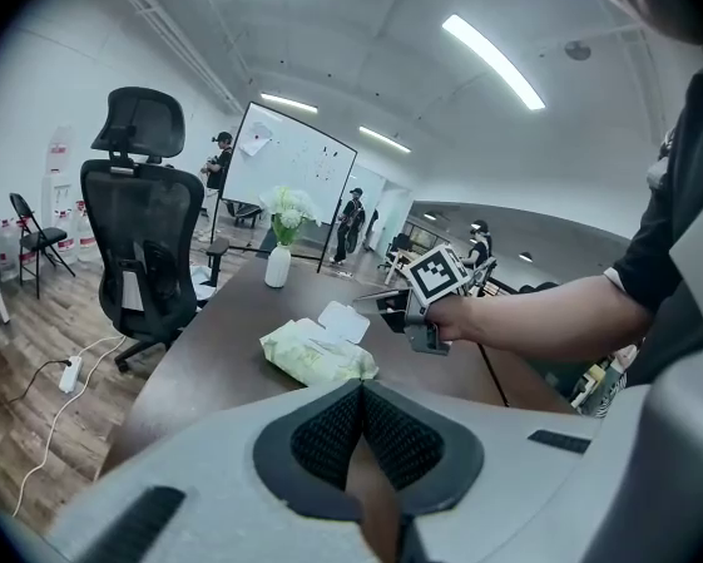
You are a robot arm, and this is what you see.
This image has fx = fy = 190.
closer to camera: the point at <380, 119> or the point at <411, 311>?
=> The point at <411, 311>
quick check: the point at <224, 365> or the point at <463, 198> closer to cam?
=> The point at <224, 365>
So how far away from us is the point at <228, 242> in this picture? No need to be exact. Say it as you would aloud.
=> Ninety-four centimetres
